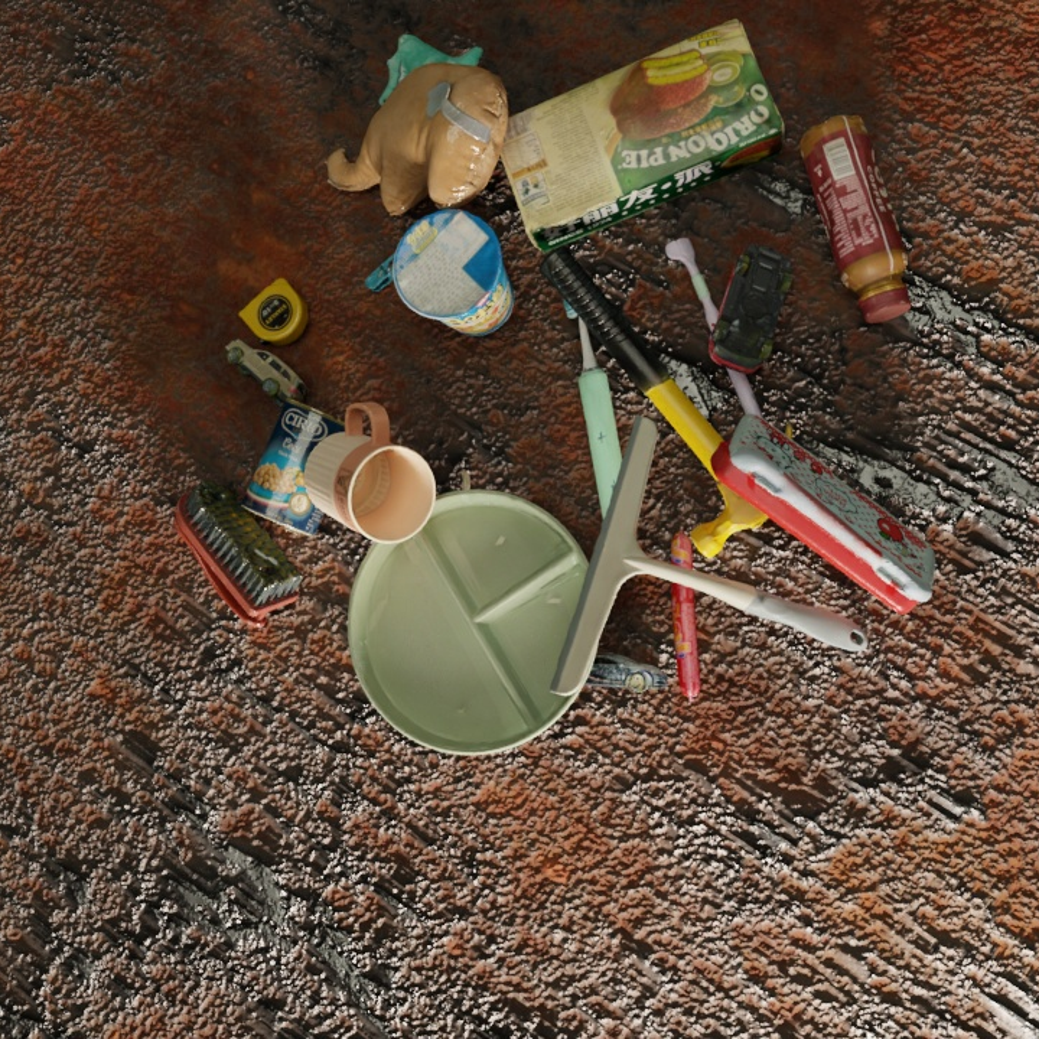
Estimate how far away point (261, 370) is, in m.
1.247
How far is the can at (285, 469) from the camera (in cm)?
122.5
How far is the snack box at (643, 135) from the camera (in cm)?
119.2
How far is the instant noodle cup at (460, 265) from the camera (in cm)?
119.0
